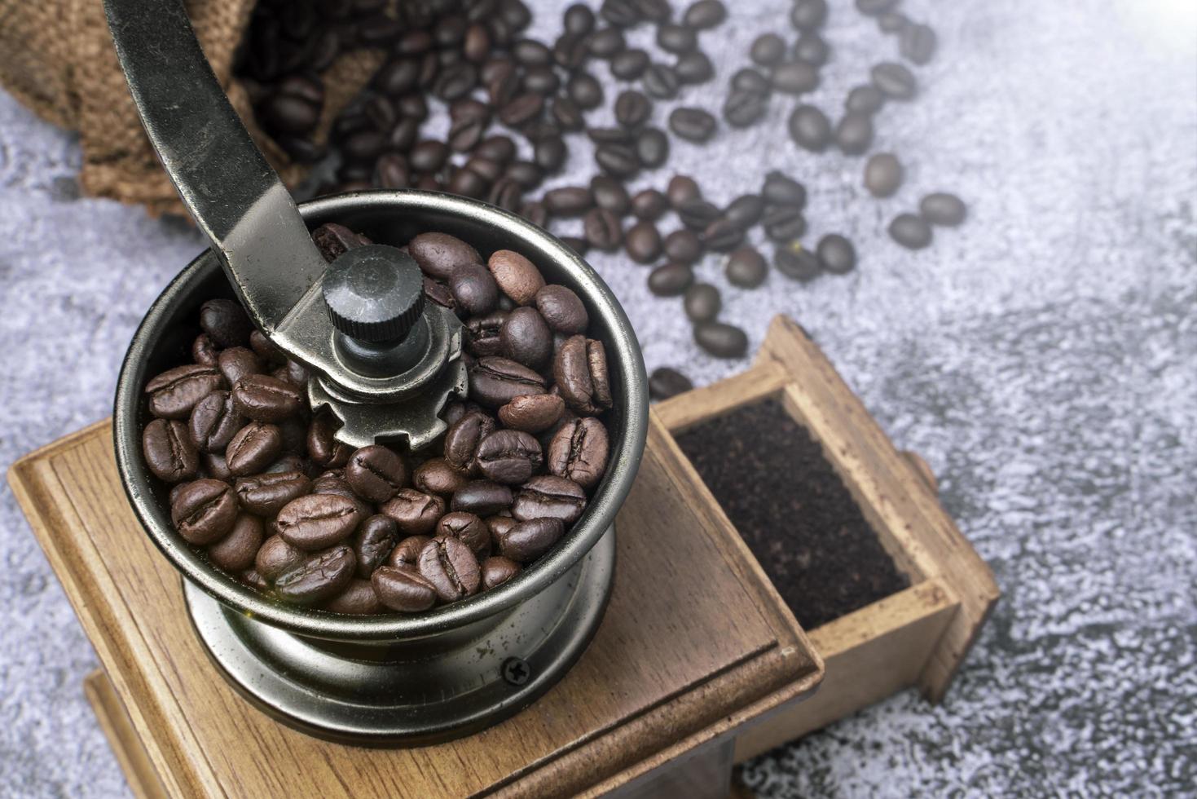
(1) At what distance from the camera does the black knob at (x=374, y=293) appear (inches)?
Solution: ~10.0 in
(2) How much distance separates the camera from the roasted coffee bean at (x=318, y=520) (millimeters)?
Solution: ~267 mm
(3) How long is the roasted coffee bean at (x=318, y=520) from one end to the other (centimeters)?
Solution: ~1.2 cm
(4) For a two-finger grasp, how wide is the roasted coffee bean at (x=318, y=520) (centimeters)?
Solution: ~0.8 cm
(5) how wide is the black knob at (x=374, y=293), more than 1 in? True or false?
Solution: False
